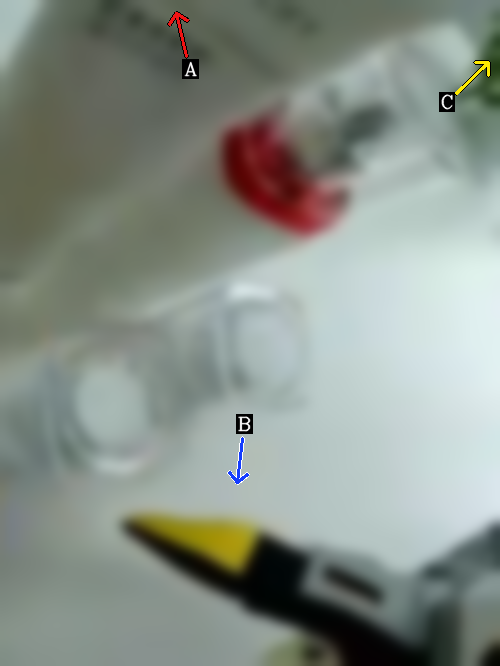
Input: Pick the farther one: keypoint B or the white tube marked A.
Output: keypoint B
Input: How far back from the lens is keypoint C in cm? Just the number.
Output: 71
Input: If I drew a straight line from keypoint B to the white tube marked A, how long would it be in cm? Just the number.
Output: 23
